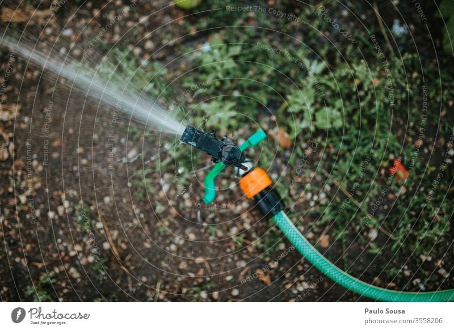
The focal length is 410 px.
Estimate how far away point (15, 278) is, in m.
0.547
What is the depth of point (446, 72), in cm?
55.1
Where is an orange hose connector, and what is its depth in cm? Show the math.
Pixel: (255, 182)
Opposite edges: (243, 191), (266, 173)
Apparent size = √((266 - 243)² + (191 - 173)²) = 29 px
True size ≈ 3.5 cm
Distance = focal length × true size / apparent size = 410 × 3.5 / 29 = 49.5 cm
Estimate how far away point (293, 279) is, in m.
0.549
